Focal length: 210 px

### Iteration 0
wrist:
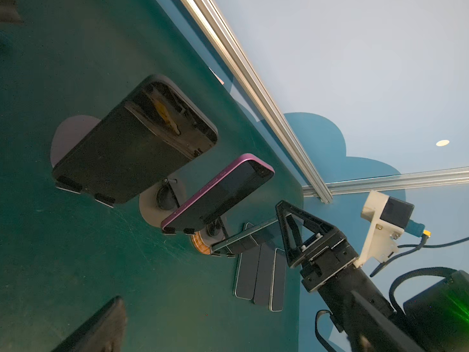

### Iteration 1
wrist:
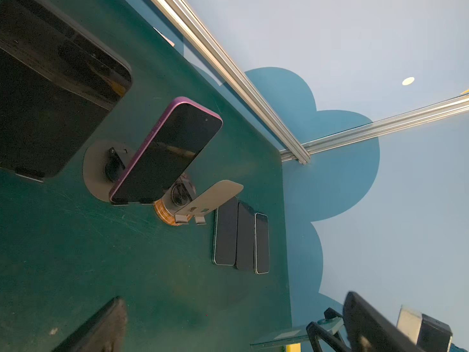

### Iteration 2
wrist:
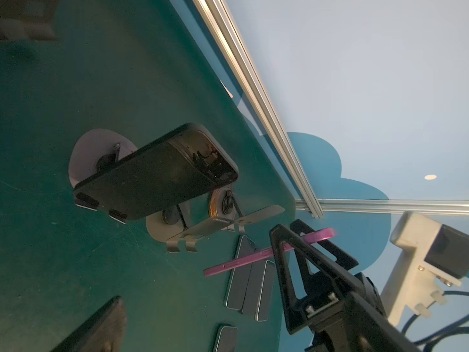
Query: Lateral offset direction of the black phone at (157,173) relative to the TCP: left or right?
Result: left
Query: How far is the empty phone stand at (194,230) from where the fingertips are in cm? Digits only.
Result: 18.0
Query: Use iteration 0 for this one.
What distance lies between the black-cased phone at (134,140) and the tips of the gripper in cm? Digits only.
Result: 13.5
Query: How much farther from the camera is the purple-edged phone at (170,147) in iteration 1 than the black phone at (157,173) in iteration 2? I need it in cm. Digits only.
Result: 4.7
